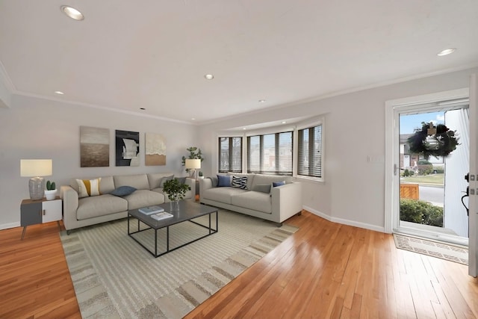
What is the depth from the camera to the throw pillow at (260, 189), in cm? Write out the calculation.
Edges: (253, 186), (270, 189)
Actual span parallel to the image plane ≈ 39.6 cm
Span in pixels = sqrt((270 - 253)^2 + (189 - 186)^2) = 17 px
Focal length ≈ 180 px
Depth = focal length * actual span / span in pixels = 180 * 39.6 / 17 = 419.3 cm
